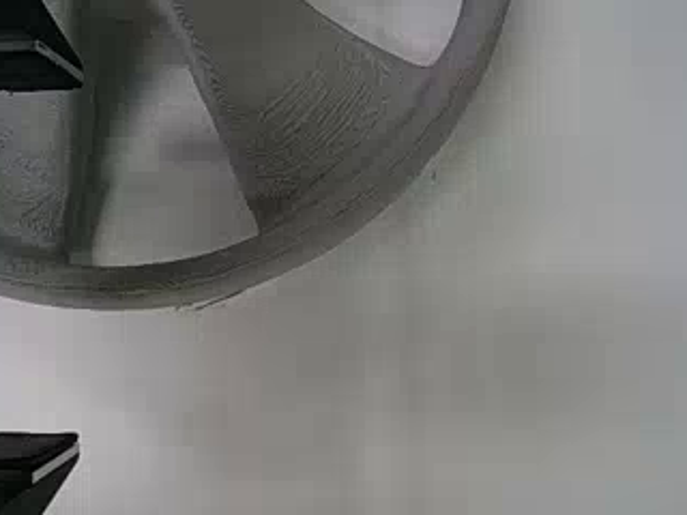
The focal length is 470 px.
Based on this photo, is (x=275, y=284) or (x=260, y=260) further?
(x=275, y=284)

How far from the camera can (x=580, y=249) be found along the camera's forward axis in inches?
8.48

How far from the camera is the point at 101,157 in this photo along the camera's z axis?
7.64 inches

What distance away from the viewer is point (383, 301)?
0.681 ft

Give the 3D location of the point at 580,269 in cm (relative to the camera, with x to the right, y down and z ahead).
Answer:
(10.6, 0.5, 21.5)

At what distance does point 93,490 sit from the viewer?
193 millimetres

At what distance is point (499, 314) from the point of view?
211mm

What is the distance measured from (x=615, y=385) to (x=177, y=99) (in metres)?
0.232

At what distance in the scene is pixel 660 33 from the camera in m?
0.222

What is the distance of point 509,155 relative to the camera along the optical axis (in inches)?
8.45

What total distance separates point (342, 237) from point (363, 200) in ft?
0.049

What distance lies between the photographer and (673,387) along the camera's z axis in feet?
0.713

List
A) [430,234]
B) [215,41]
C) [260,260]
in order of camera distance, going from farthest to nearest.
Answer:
[430,234] → [215,41] → [260,260]

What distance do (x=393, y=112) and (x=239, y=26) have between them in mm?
72

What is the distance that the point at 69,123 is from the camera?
0.181m

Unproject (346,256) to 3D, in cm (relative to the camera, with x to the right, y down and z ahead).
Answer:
(0.1, 0.0, 20.7)

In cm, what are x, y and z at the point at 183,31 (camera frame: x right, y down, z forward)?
(-6.6, -9.3, 18.5)

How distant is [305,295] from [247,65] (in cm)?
9.9

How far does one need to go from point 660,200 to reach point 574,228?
0.041 m

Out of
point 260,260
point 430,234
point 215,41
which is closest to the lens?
point 260,260

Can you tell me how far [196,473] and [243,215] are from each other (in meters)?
0.115
